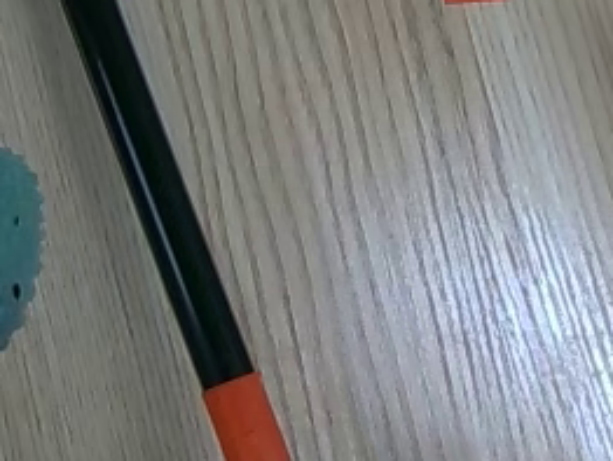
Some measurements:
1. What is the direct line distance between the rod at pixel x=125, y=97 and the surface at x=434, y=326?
Approximately 0.093 meters.
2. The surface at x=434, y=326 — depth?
Approximately 0.235 meters.
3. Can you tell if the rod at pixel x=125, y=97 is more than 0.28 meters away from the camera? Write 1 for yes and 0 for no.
0
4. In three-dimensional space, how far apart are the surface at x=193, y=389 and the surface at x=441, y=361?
Approximately 0.060 meters.
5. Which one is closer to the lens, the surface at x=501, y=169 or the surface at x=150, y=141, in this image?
The surface at x=150, y=141.
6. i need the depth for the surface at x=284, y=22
Approximately 0.237 meters.
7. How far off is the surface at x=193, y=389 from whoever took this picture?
Approximately 0.224 meters.
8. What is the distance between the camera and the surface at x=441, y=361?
Approximately 0.234 meters.
